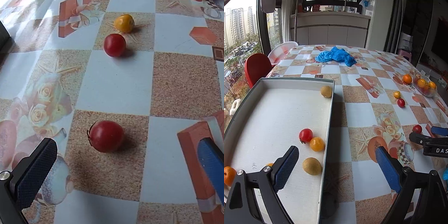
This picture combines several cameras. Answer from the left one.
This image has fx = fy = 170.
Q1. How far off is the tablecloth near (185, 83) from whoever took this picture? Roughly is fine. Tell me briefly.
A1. Depth: 141 millimetres.

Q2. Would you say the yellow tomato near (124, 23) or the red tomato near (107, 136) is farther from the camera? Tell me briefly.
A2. The yellow tomato.

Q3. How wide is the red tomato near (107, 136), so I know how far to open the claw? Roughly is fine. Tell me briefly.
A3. Around 26 millimetres across.

